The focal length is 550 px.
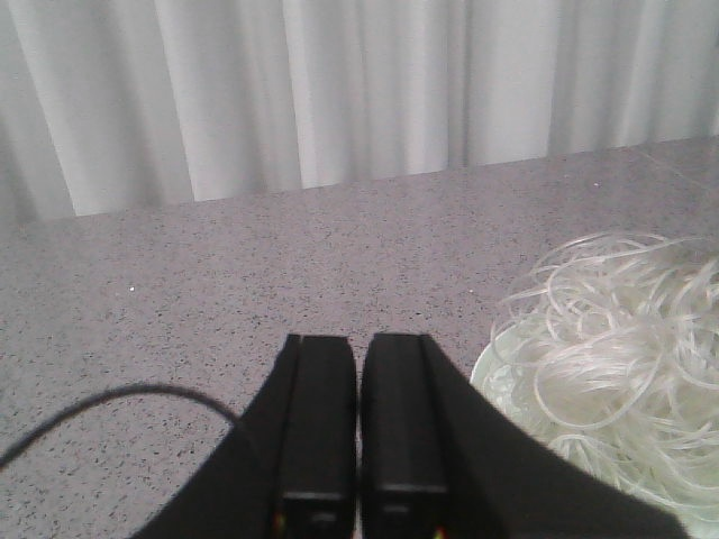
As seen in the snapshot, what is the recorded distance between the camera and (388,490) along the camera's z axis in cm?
7.6

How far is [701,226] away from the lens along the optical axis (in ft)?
1.738

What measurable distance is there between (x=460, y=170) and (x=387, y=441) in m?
0.628

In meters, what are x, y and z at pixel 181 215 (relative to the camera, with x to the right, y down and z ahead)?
(-0.203, -0.034, 0.626)

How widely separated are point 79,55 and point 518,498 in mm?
649

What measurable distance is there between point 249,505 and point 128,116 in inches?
25.66

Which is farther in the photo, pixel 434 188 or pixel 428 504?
pixel 434 188

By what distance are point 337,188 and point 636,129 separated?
0.384 meters

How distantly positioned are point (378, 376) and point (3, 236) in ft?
2.105

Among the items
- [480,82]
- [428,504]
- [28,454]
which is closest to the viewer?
[428,504]

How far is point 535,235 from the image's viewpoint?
52.9 centimetres

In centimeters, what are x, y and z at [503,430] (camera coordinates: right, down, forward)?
(2.0, 2.6, 7.9)

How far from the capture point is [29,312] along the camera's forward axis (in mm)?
469

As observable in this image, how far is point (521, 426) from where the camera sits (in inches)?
8.23

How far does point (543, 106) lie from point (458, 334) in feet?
1.244

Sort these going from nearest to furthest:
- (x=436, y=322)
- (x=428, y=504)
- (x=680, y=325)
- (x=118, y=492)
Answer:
(x=428, y=504) < (x=680, y=325) < (x=118, y=492) < (x=436, y=322)

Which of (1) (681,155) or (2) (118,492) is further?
(1) (681,155)

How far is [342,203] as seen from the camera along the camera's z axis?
623 mm

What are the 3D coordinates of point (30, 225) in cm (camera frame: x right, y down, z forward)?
(-37.3, -2.2, 63.0)

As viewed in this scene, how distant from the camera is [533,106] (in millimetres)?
663

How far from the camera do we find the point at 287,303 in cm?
45.2

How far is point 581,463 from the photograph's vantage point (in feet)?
0.775

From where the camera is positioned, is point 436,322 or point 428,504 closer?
point 428,504
